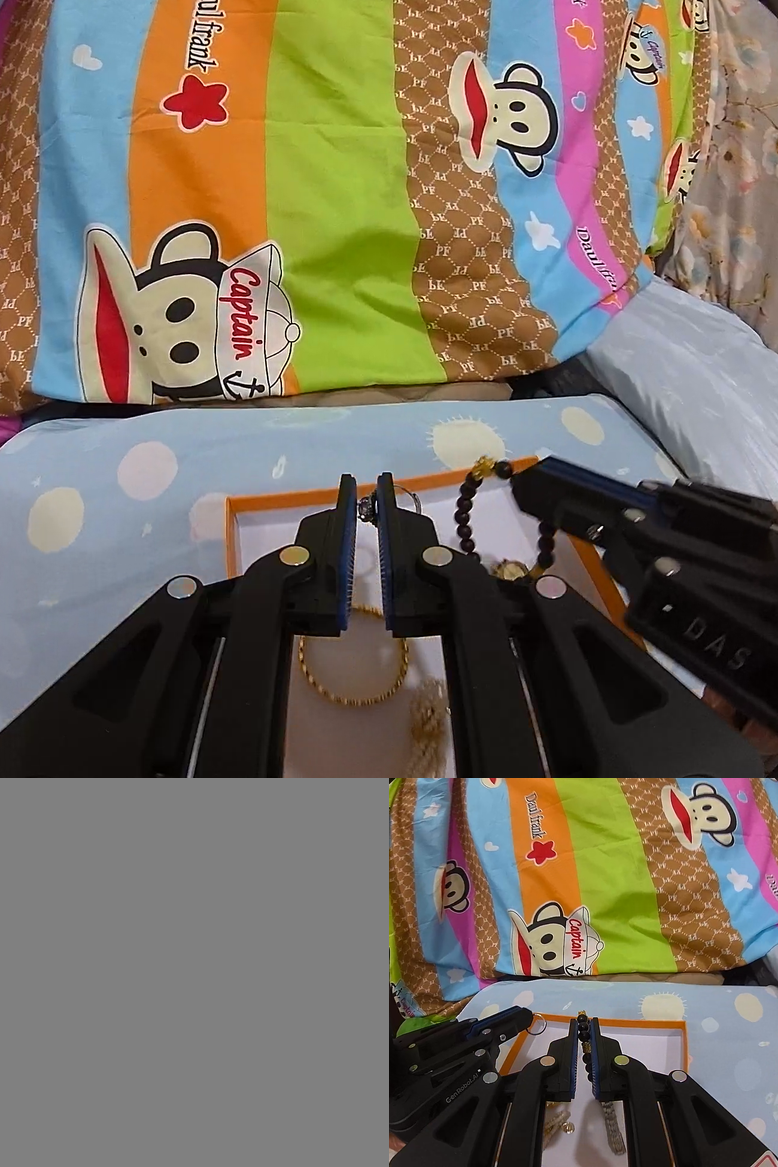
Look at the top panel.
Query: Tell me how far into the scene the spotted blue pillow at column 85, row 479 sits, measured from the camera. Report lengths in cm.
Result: About 19 cm.
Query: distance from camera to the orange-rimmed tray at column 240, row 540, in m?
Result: It's 0.19 m away.
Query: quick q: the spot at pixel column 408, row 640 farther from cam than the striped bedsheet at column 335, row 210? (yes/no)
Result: no
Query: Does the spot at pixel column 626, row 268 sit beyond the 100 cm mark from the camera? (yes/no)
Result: no
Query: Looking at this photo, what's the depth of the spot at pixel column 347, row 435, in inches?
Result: Approximately 11 in.
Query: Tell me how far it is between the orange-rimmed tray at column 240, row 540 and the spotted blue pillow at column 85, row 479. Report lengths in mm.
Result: Best guess: 128 mm.
